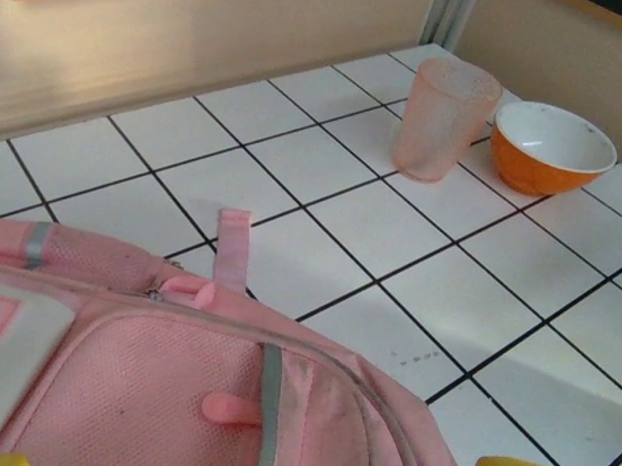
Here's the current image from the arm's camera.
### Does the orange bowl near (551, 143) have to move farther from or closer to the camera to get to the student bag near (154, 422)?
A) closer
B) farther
A

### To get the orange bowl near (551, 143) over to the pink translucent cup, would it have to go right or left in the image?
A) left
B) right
A

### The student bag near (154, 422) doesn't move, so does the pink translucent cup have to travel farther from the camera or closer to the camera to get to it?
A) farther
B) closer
B

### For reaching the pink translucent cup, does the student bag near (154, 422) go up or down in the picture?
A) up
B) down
A

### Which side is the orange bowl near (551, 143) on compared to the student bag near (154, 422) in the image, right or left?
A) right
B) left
A

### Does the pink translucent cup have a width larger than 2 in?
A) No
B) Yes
B

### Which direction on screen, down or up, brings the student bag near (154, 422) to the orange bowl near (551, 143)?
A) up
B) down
A

